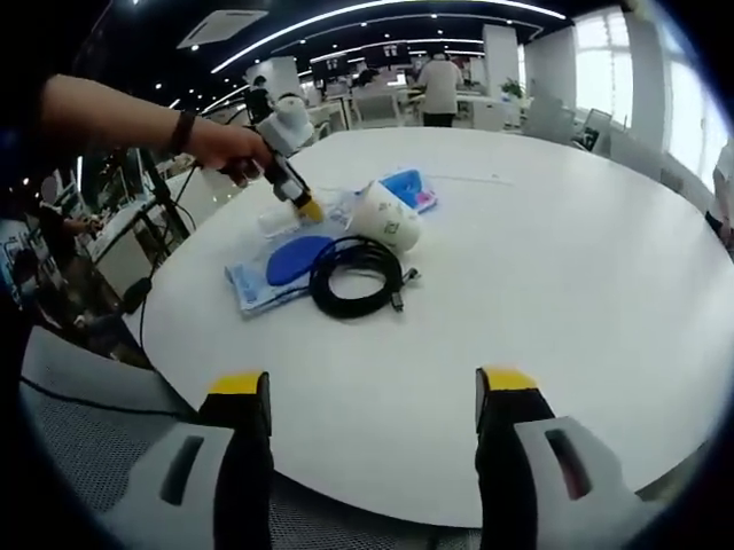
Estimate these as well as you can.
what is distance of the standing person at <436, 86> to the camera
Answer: 1946 mm.
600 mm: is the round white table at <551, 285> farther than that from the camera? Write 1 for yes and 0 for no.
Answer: 0
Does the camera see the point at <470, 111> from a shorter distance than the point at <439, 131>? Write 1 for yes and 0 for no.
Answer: 0
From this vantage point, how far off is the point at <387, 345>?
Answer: 226 mm.
